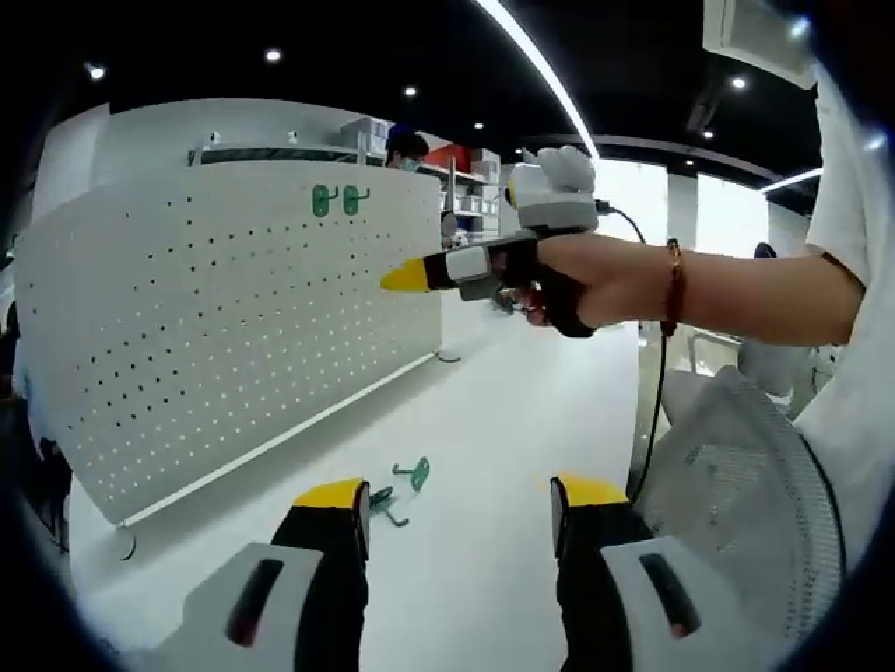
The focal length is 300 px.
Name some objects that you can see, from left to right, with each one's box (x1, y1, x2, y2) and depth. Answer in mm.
- green hook: [312, 185, 338, 217]; 331 mm
- green hook: [343, 185, 371, 216]; 375 mm
- green hook: [371, 486, 410, 528]; 276 mm
- green hook: [392, 456, 431, 493]; 307 mm

